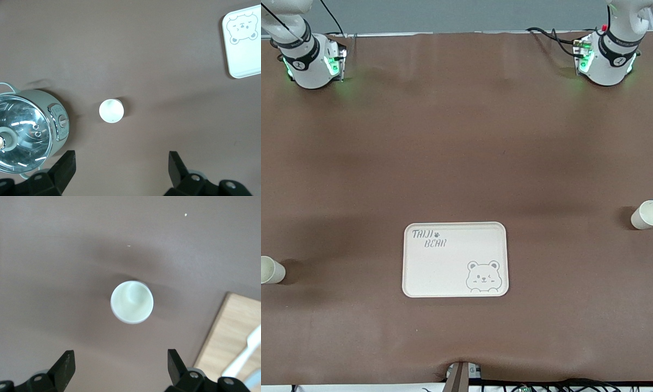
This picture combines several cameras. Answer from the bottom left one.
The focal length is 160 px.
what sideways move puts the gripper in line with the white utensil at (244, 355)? Right 10.0 in.
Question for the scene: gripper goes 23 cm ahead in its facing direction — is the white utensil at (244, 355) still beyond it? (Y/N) N.
